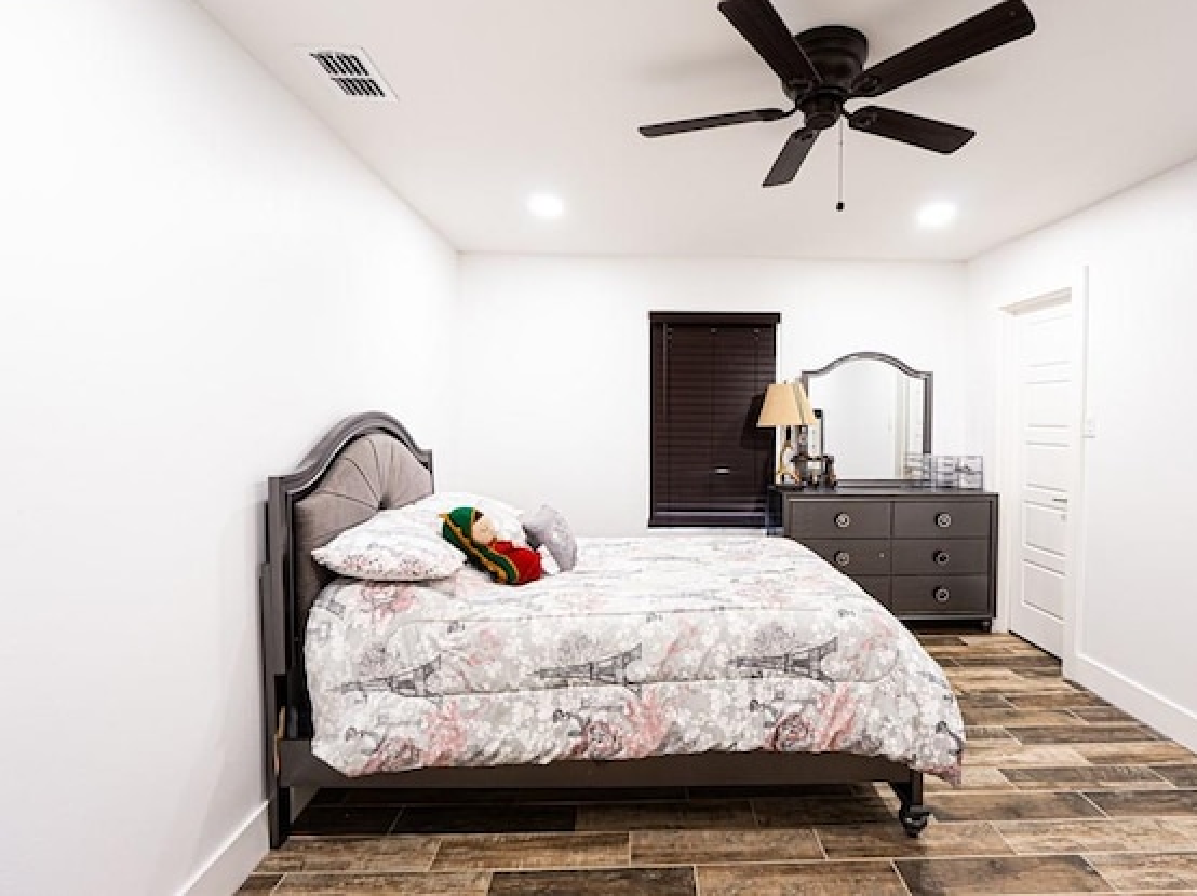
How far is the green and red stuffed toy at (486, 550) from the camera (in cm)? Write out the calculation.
Endpoints: (442, 514), (538, 580)
Real span ≈ 43.4 cm
Span in the image = √((538 - 442)² + (580 - 514)²) = 116 px
Focal length ≈ 670 px
Distance = focal length · real span / span in the image = 670 · 43.4 / 116 = 250.7 cm
